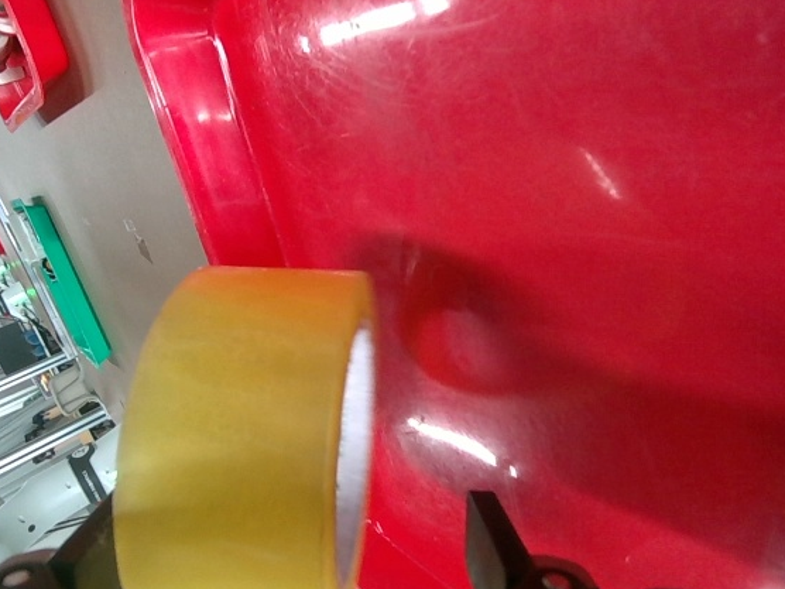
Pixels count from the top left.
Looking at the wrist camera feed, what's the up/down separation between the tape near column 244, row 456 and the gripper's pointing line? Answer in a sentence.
In the end effector frame, the vertical misalignment between the approach axis and the tape near column 244, row 456 is 3.1 centimetres up.
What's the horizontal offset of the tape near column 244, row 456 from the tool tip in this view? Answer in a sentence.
The horizontal offset in the image from the tool tip to the tape near column 244, row 456 is 1.2 centimetres to the left.
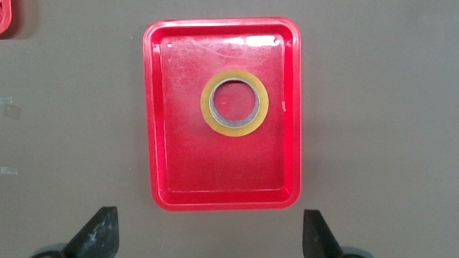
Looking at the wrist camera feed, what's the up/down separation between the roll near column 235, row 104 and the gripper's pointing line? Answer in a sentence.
In the end effector frame, the vertical misalignment between the approach axis and the roll near column 235, row 104 is 0.8 centimetres up.
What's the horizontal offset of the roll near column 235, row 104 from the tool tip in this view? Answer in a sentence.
The horizontal offset in the image from the tool tip to the roll near column 235, row 104 is 1.7 centimetres to the right.
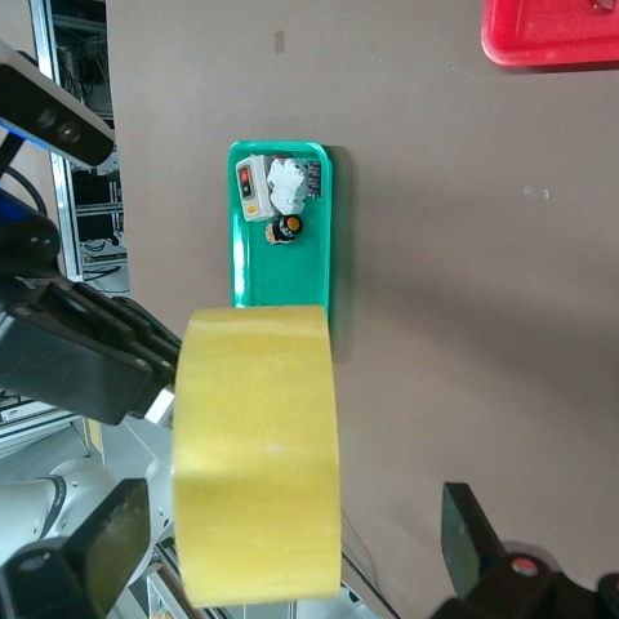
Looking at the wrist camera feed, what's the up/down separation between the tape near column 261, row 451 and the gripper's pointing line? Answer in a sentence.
In the end effector frame, the vertical misalignment between the approach axis and the tape near column 261, row 451 is 1.8 centimetres up.
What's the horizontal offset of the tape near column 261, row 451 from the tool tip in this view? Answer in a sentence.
The horizontal offset in the image from the tool tip to the tape near column 261, row 451 is 1.1 centimetres to the left.
